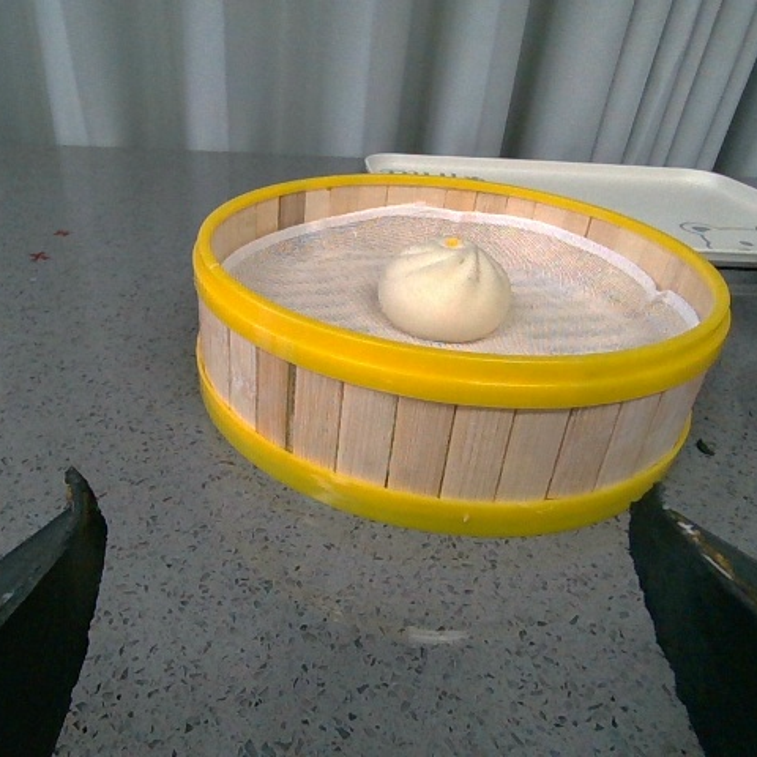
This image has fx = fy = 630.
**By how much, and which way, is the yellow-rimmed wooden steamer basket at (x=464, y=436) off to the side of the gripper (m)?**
About 0.039 meters to the right.

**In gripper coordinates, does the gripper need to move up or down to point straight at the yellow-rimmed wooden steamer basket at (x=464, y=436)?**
The gripper should go down.

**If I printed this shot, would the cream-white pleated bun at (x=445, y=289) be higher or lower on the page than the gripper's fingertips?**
In the shot, the cream-white pleated bun at (x=445, y=289) appears higher than the gripper's fingertips.

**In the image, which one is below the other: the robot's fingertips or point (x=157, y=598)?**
In the image, point (x=157, y=598) is below the robot's fingertips.

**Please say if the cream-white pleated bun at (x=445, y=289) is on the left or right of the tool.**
Right.

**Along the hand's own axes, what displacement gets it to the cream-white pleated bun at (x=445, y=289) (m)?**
Move 0.048 meters to the right, 0.024 meters down and 0.165 meters forward.

